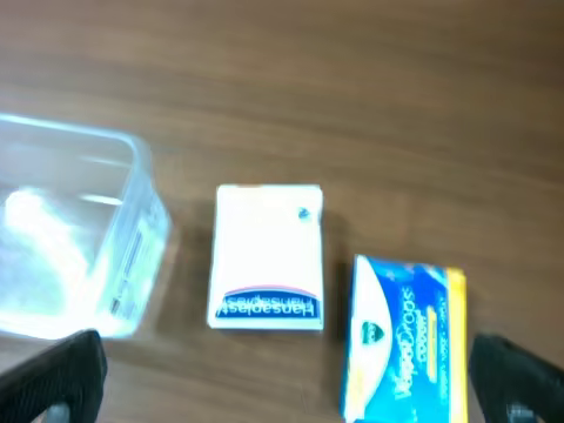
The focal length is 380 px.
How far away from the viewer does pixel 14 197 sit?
0.34 m

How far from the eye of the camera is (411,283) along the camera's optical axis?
28.1 centimetres

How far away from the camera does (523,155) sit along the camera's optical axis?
1.181ft

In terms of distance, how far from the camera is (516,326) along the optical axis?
29.4 centimetres

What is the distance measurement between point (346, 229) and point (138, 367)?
0.641 feet

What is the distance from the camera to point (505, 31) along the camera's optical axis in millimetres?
430

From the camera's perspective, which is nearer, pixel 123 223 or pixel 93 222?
pixel 123 223

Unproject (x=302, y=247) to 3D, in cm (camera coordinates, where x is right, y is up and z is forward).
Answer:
(1.5, -2.6, 28.1)

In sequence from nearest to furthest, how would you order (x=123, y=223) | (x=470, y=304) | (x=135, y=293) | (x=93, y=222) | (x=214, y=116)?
(x=123, y=223)
(x=135, y=293)
(x=470, y=304)
(x=93, y=222)
(x=214, y=116)

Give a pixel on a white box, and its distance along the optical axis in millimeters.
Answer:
(267,255), 279 millimeters

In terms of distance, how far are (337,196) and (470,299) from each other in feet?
0.46

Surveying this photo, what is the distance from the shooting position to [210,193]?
0.35m

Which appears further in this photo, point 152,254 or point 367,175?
point 367,175

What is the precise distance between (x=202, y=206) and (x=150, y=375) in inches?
5.51

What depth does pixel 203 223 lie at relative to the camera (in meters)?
0.33

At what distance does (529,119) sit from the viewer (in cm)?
37.8

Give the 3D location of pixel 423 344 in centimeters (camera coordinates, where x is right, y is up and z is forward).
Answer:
(9.9, -9.3, 26.1)

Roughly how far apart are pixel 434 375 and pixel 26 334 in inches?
11.85
